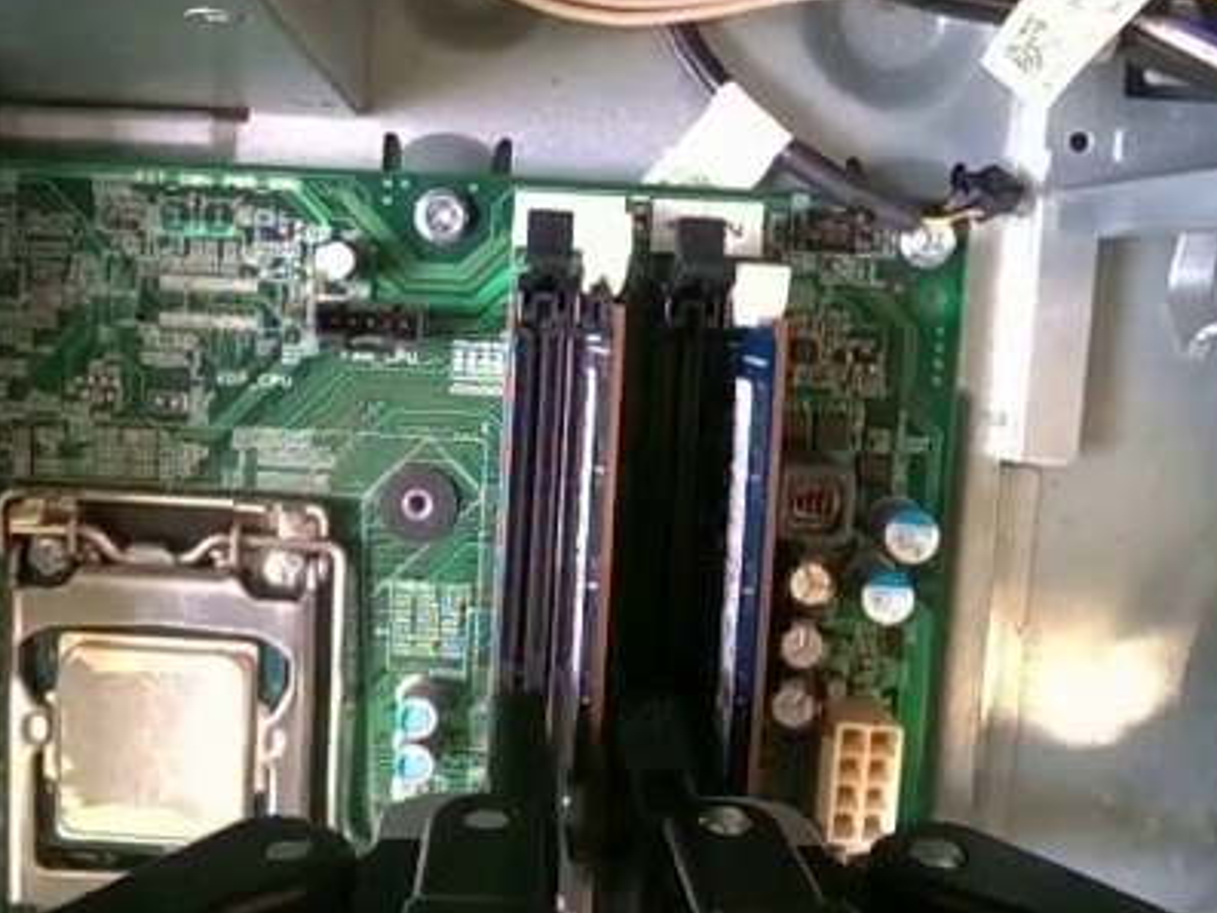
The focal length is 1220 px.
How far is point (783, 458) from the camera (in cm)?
18.0
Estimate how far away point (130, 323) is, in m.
0.183
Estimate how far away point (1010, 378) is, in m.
0.188
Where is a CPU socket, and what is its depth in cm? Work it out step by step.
Pixel: (176, 620)
Endpoints: (10, 698), (338, 698)
Size in the image = 338 - 10 = 328 px
Physical size ~ 5.0 cm
Distance from the camera = focal length * physical size / size in the image = 1220 * 5.0 / 328 = 18.6 cm
